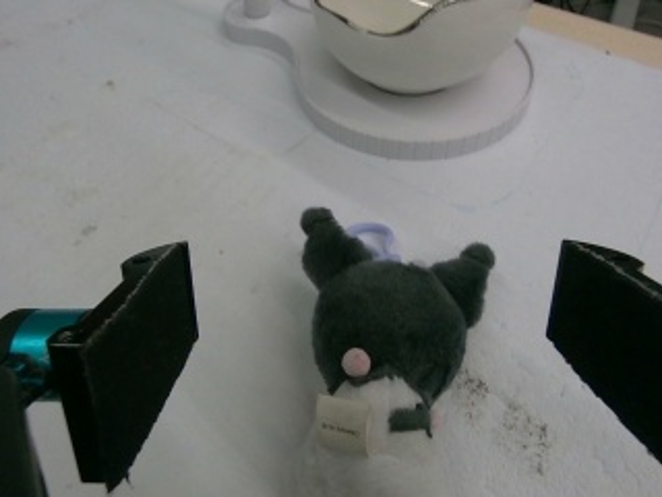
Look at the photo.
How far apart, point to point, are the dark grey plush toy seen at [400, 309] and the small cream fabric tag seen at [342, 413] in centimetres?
4.6
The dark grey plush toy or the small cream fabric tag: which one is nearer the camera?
small cream fabric tag
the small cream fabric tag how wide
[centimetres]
1.6
